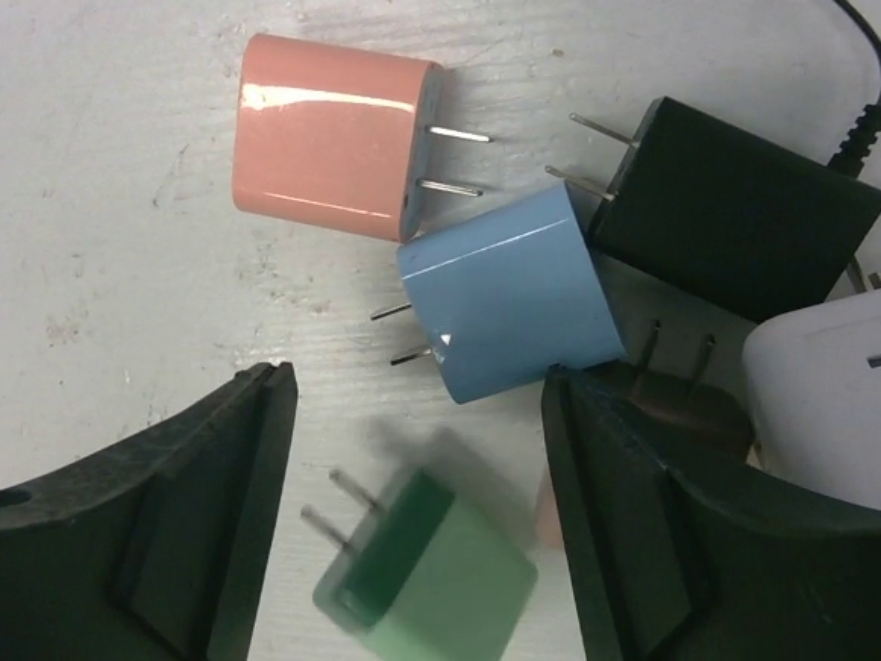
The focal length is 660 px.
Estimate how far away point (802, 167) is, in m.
0.133
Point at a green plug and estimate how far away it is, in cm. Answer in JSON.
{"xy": [423, 588], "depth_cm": 17.6}
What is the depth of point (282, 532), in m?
0.209
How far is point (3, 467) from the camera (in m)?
0.228
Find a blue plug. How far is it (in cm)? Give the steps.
Pixel: (504, 290)
Edges: (459, 225), (518, 385)
Apparent size = √((518 − 459)² + (385 − 225)²) = 171 px
Physical size ≈ 4.0 cm
Distance = focal length × physical size ÷ apparent size = 660 × 4.0 ÷ 171 = 15.4 cm
